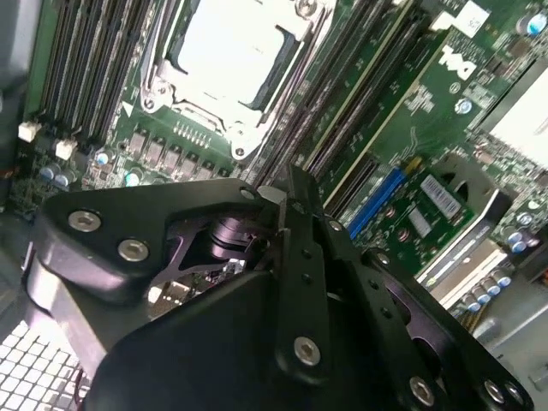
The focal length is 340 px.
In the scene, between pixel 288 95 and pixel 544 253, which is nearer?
pixel 288 95

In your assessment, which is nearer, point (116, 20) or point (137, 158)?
point (116, 20)

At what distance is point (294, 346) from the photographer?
0.065 m

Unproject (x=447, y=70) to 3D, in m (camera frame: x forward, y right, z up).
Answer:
(0.173, 0.090, 0.068)

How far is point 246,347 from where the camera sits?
6.7 cm

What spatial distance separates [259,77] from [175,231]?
0.356ft

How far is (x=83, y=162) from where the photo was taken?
0.670 ft

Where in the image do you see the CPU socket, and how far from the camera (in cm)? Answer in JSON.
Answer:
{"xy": [232, 50], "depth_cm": 16.5}

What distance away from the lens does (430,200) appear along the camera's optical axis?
0.161 m

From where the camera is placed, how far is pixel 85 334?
6.5cm

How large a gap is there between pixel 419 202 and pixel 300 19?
4.16 inches

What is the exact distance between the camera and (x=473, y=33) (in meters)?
0.164

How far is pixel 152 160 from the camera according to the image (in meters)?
0.200

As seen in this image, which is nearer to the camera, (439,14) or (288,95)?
(439,14)

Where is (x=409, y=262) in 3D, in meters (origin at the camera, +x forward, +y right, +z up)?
(0.154, 0.062, -0.027)

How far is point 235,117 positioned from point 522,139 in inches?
6.11

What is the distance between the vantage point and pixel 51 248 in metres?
0.067

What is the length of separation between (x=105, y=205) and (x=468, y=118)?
186mm
